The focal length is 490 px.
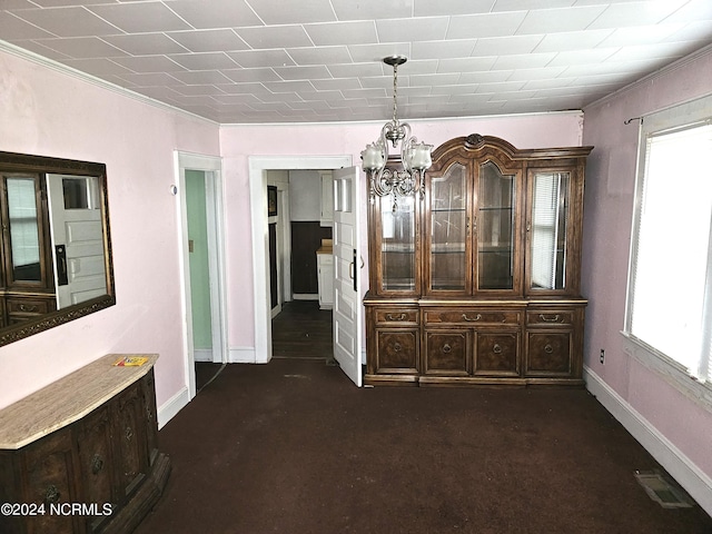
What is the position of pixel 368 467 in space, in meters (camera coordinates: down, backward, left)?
(1.32, -3.20, -0.08)

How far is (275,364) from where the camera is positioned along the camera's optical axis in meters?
5.17

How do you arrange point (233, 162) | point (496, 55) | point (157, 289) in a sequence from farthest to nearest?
point (233, 162)
point (157, 289)
point (496, 55)

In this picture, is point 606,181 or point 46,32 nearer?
point 46,32

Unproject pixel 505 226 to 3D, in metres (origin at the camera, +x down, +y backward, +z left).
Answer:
(-0.37, -4.48, -1.38)

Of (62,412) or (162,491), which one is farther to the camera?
(162,491)

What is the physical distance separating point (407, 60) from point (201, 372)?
3.67 meters

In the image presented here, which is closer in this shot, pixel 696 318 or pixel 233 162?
pixel 696 318

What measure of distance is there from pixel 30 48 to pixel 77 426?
1.86m

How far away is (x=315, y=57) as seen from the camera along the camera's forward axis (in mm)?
2645

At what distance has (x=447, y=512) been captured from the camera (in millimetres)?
2738

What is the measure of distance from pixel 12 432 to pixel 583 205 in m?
4.29

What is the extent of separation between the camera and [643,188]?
11.1ft

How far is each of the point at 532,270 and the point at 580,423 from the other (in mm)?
1351

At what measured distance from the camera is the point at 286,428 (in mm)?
3750

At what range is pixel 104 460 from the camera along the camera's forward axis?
2441mm

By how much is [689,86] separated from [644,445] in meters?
2.36

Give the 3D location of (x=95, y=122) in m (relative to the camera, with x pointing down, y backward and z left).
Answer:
(-0.89, -3.01, 1.62)

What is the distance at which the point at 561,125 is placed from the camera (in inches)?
183

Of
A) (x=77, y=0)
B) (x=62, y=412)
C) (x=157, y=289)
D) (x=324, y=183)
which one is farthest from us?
(x=324, y=183)

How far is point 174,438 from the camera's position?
3604 mm

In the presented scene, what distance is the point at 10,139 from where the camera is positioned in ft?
7.79

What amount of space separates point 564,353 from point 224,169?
12.3 ft
